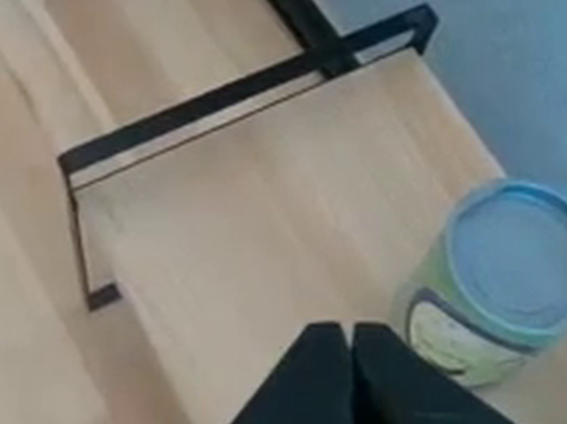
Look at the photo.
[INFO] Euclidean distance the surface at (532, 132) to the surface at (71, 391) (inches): 52
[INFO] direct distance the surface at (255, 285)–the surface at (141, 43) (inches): 12
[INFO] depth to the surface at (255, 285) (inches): 16
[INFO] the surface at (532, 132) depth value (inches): 66
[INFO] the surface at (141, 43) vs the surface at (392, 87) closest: surface at (392, 87)
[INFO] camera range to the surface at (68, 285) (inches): 22
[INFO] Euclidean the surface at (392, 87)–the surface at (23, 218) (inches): 10
